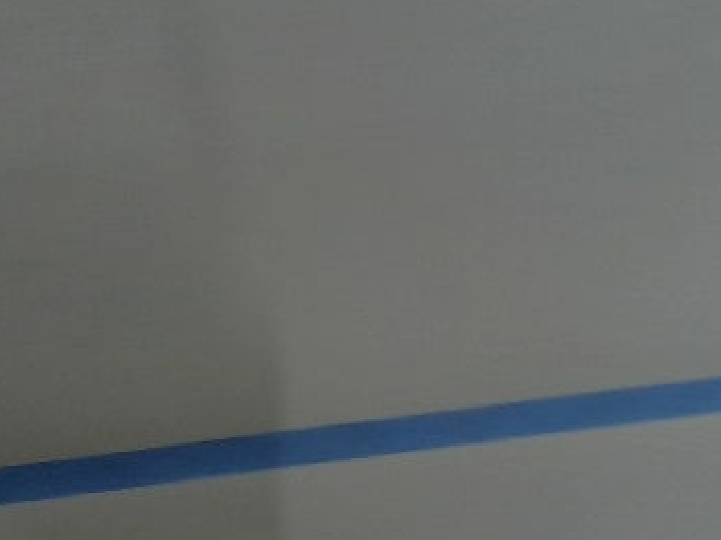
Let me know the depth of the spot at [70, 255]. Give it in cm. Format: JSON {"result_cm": 25.1}
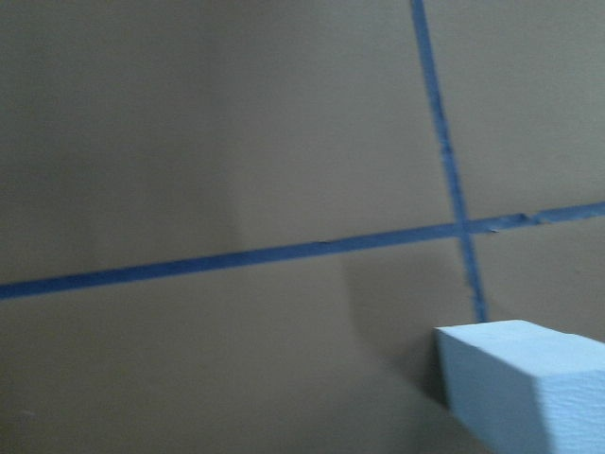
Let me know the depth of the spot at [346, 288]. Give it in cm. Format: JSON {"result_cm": 32.0}
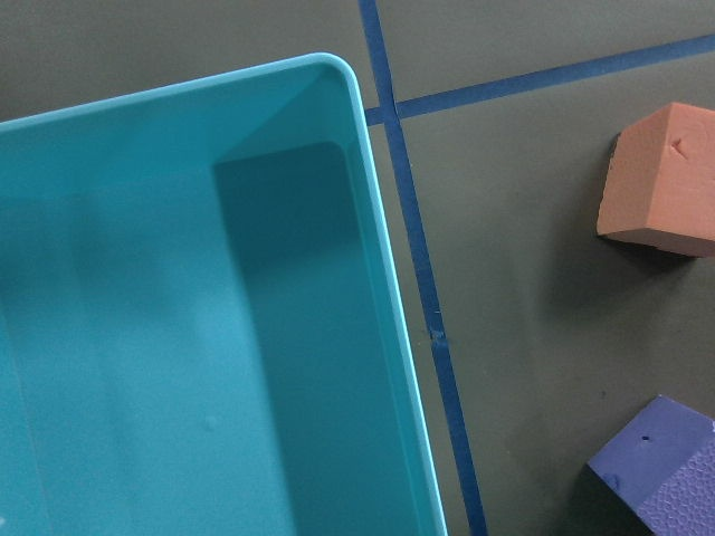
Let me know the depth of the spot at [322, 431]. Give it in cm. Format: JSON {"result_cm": 31.0}
